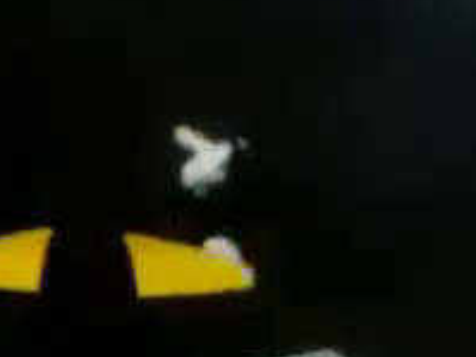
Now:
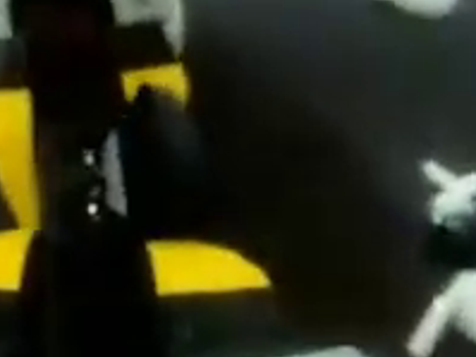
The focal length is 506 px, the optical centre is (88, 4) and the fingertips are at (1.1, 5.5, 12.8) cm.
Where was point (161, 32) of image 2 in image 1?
out of view
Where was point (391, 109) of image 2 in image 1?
[147, 69]
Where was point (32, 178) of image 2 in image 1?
out of view
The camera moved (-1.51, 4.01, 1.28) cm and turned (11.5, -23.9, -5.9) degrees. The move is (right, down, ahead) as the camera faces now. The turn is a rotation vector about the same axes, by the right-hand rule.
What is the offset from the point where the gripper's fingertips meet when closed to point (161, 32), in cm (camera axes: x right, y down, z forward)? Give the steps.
In image 1: out of view, so can't triangulate
Depth by eye ≈ 17.6 cm
Right of the camera = (x − centre x) × depth ÷ focal length = (161 − 88) × 17.6 ÷ 506 = 2.5 cm
Down from the camera = (y − centre y) × depth ÷ focal length = (32 − 4) × 17.6 ÷ 506 = 1.0 cm
Offset = (right, down, depth) − fingertips = (2.5, 1.0, 17.6) − (1.1, 5.5, 12.8) = (1.4, -4.5, 4.8) cm
Between the fingers? no
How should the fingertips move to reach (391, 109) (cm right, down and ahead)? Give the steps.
In image 1: (147, 69)
Lens distortion: too large to triangulate
Depth by eye ≈ 19.2 cm
Right of the camera ≈ 13.4 cm
Down from the camera ≈ 4.6 cm
Offset = (right, down, depth) − fingertips = (13.4, 4.6, 19.2) − (1.1, 5.5, 12.8) = (12.3, -0.9, 6.4) cm
Between the fingers? no
